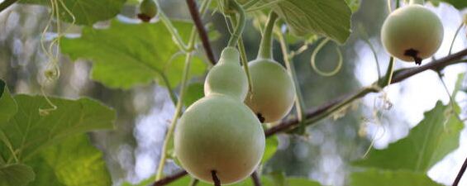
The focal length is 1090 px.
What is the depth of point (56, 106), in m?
1.006
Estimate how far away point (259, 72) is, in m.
0.861
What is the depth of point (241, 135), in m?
0.726
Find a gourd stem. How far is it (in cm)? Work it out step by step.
Location: (175, 115)
Opposite edges: (157, 179), (192, 52)
Apparent size = sqrt((192 - 157)^2 + (179 - 52)^2) = 132 px
Real size: about 12.5 cm
Distance = focal length * real size / apparent size = 1090 * 12.5 / 132 = 103.2 cm
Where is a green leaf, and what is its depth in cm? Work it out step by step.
Location: (131, 53)
Opposite edges: (62, 50), (204, 64)
Apparent size = sqrt((204 - 62)^2 + (64 - 50)^2) = 143 px
Real size: about 16.0 cm
Distance = focal length * real size / apparent size = 1090 * 16.0 / 143 = 122.0 cm
